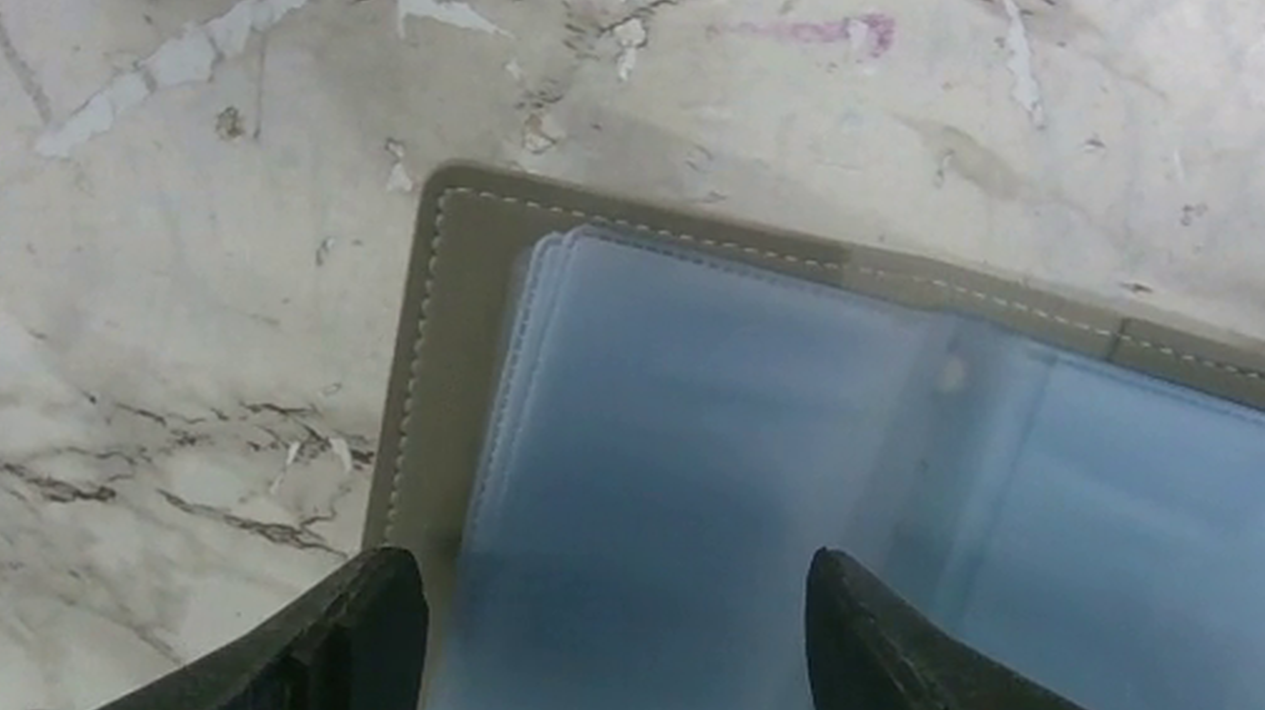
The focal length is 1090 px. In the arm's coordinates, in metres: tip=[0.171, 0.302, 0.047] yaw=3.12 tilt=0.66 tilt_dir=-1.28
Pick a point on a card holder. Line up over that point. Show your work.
Card holder: at (1185, 550)
Going straight down, the gripper lands at: (634, 544)
Gap right in the picture ≈ 0.079 m
Gap up in the picture ≈ -0.001 m
Picture right, in the arm's axes = (cos(yaw), sin(yaw)) = (cos(3.12), sin(3.12)) = (-1.000, 0.022)
Picture up, in the arm's axes = (-sin(yaw), cos(yaw)) = (-0.022, -1.000)
Move = gap right × picture right + gap up × picture up = 0.079 × (-1.000, 0.022) + (-0.001) × (-0.022, -1.000) = (-0.079, 0.003) m
New position = tip + move = (0.171, 0.302) + (-0.079, 0.003) = (0.092, 0.305) m
Length of the move = √((-0.079)² + 0.003²) = 0.079 m
Lined up already (within 0.02 m)? 0.079 ≥ 0.02, so no
